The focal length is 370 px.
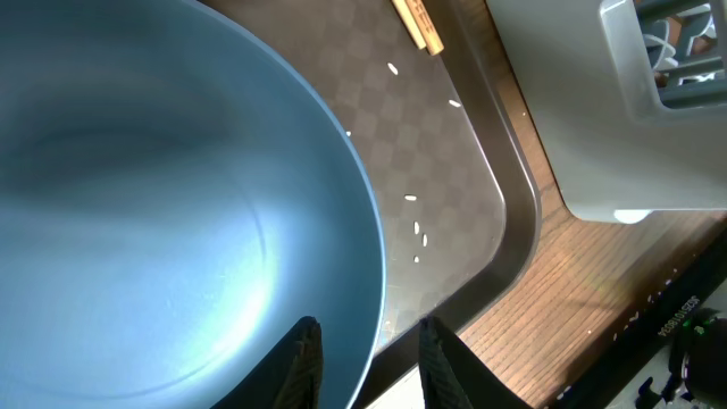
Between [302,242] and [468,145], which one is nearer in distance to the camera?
[302,242]

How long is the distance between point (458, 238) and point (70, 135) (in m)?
0.190

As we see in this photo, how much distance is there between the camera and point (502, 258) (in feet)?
0.733

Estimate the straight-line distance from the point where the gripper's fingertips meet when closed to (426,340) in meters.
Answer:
0.017

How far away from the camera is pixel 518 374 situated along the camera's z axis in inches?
9.67

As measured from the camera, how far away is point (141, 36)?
12.8 centimetres

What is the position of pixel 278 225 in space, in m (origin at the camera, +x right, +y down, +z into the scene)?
(-0.040, 0.009, 0.168)

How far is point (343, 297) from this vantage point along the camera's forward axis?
5.97 inches

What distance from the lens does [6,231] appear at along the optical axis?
139 millimetres

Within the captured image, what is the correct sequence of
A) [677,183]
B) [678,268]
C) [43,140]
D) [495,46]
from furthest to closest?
[678,268]
[495,46]
[677,183]
[43,140]

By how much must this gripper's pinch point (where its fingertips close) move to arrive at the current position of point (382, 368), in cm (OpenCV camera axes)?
(1.0, 5.5, 10.4)

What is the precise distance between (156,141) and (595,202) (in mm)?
239

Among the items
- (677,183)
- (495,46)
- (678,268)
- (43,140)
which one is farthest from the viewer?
(678,268)

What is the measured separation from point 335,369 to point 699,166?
0.182 metres

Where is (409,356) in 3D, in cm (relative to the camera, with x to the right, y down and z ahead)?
(2.4, 8.3, 20.1)

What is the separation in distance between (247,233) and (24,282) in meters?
0.084

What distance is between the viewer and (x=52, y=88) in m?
0.134

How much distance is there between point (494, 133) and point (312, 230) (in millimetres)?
119

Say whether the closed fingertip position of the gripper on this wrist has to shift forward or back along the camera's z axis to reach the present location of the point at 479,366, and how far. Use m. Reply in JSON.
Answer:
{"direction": "back", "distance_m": 0.029}

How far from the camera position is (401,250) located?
0.204m

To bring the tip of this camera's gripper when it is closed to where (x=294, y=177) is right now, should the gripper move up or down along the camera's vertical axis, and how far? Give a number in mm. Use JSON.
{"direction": "up", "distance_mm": 45}

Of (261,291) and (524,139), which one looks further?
(524,139)

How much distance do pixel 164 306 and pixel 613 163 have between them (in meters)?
0.235

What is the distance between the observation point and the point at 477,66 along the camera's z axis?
0.197 metres

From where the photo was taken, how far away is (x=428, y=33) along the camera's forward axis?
0.630ft

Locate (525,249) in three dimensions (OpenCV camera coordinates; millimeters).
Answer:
(95, 26, 219)

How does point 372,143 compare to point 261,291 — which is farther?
point 372,143
